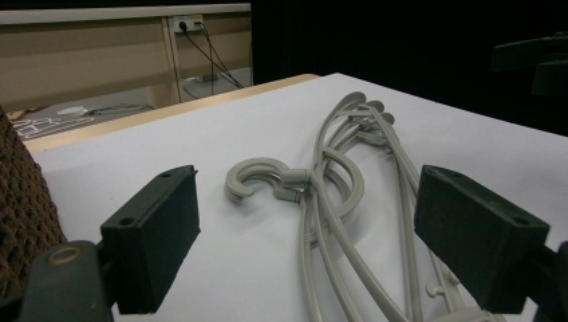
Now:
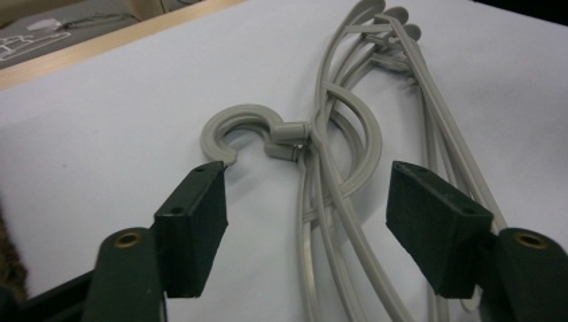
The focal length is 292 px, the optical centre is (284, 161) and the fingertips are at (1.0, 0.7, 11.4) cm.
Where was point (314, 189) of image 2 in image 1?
[312, 219]
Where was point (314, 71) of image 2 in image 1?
[312, 142]
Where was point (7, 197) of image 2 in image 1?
[64, 218]
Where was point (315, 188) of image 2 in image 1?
[314, 218]
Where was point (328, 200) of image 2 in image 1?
[324, 223]
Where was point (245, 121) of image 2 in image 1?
[258, 172]
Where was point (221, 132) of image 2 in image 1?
[240, 177]
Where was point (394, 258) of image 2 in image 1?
[380, 270]
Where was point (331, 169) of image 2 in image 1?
[326, 202]
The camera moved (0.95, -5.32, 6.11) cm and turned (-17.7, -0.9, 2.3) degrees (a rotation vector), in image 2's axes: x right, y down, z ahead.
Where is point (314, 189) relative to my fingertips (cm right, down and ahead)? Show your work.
In image 1: (312, 219)
Lens distortion: small
Without the rotation = (312, 219) rotated by (17.7, 0.9, -2.3) degrees = (317, 127)
Parallax in y = 127 - 189 = -62 px
Pixels from centre = 127 - 161 = -34 px
Depth = (focal length * move down - pixels from centre * move ahead) / parallax = (292 * (-5.32) - (-34) * 6.11) / (-62) = (-1553.44 - (-207.74)) / (-62) = -1345.7 / (-62) = 21.7 cm
Right of the camera = (x - centre x) * depth / focal length = (314 - 284) * 21.7 / 292 = 2.2 cm
Down from the camera = (y - centre y) * depth / focal length = (189 - 161) * 21.7 / 292 = 2.1 cm
From the fingertips = (right, down, depth) - fingertips = (2.2, 2.1, 21.7) - (1.0, 0.7, 11.4) = (1.2, 1.4, 10.3) cm
Would closing now pinch that exact spot? no
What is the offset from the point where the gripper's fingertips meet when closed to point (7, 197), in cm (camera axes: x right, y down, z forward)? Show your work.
In image 1: (64, 218)
Lens distortion: small
Without the rotation = (64, 218) rotated by (17.7, 0.9, -2.3) degrees = (75, 135)
Parallax in x = 75 - 7 = 68 px
Pixels from centre = 75 - 284 = -209 px
Depth = (focal length * move right - pixels from centre * move ahead) / parallax = (292 * 0.95 - (-209) * 6.11) / 68 = (277.4 - (-1276.99)) / 68 = 1554.39 / 68 = 22.9 cm
Right of the camera ~ -21.9 cm
Down from the camera ~ 2.9 cm
From the fingertips = (right, down, depth) - fingertips = (-21.9, 2.9, 22.9) - (1.0, 0.7, 11.4) = (-22.9, 2.2, 11.5) cm
Would closing now pinch that exact spot? no
